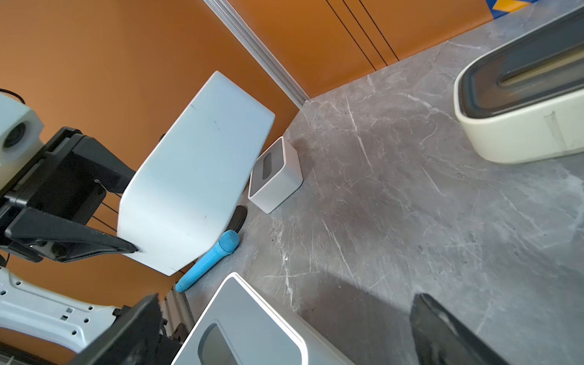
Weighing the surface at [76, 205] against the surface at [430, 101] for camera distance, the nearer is the surface at [76, 205].
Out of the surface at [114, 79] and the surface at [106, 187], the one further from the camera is the surface at [114, 79].
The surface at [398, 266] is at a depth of 30.8 centimetres.
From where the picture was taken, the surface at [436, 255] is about 28.4 centimetres away.
